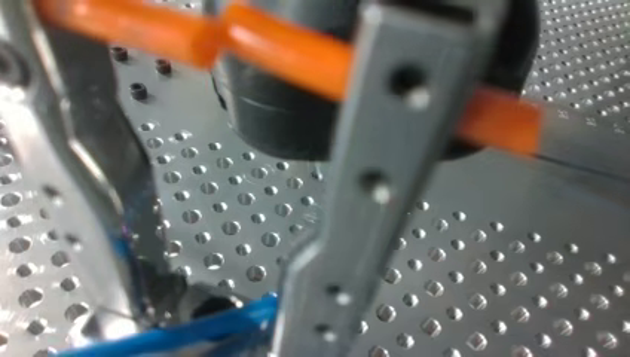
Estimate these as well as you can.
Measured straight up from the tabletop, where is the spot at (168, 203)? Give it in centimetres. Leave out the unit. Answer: 0.0
